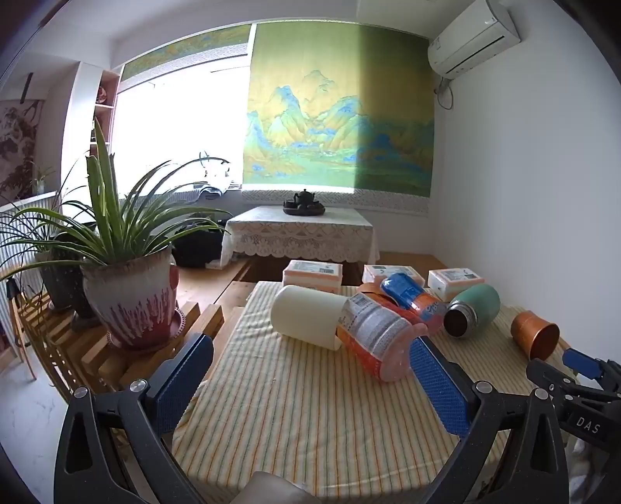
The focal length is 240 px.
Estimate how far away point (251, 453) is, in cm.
16.0
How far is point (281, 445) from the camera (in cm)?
17.2
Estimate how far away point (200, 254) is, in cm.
132.1
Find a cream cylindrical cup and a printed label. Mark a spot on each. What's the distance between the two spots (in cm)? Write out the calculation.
Cream cylindrical cup: at (307, 316), depth ~ 29.5 cm
Printed label: at (375, 333), depth ~ 23.9 cm
Difference in the image plane ~ 7.3 cm
Depth difference = 29.5 - 23.9 = 5.6 cm
Distance = sqrt(difference in the image plane**2 + depth difference**2) = sqrt(7.3**2 + 5.6**2) = 9.2 cm
